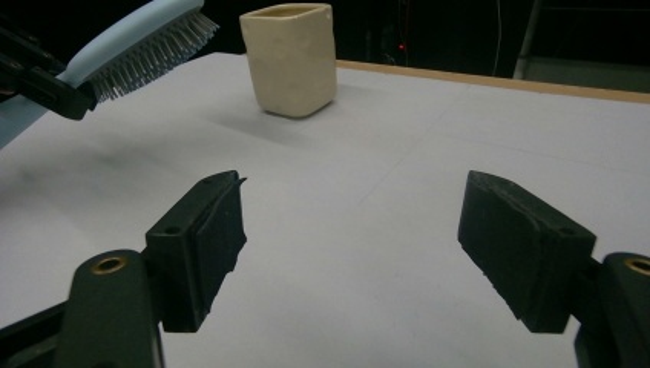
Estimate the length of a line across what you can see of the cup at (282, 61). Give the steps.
Actual size ≈ 9.5 cm
Edges: (249, 64), (334, 57)
Apparent size = √((334 − 249)² + (64 − 57)²) = 85 px
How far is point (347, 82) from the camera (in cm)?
47.3
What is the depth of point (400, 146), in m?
0.310
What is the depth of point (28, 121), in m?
0.270
